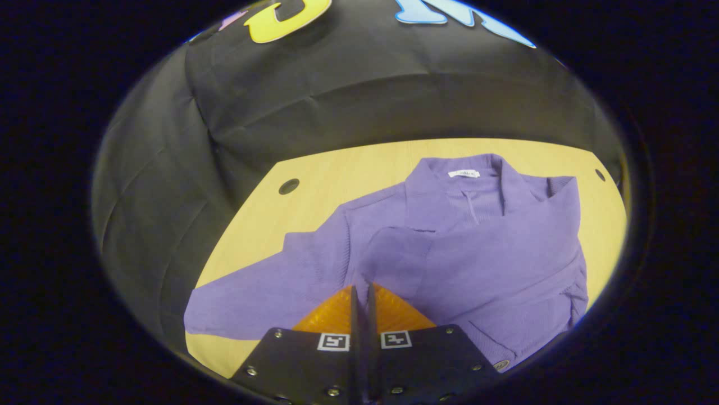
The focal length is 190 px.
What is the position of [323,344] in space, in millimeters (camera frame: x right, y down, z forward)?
(-14, 62, 63)

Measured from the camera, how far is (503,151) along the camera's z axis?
30.0 cm

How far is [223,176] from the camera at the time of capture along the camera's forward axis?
0.799 meters

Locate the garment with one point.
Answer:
(495, 235)

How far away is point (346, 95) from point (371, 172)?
236mm

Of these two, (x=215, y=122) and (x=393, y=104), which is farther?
(x=215, y=122)

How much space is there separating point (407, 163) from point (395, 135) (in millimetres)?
139

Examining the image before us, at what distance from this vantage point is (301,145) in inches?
21.02

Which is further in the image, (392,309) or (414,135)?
(414,135)

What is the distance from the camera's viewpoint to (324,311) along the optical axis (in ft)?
0.331

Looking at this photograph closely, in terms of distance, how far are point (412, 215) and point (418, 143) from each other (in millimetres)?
259

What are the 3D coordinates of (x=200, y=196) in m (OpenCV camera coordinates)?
(-0.959, -0.165, 0.847)

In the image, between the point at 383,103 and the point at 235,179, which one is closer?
the point at 383,103

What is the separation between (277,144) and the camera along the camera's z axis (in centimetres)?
55.5

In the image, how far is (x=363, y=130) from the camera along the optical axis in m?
0.432

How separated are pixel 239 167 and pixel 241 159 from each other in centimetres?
7.5

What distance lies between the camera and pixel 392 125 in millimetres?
396

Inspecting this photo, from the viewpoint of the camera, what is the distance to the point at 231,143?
0.608 metres
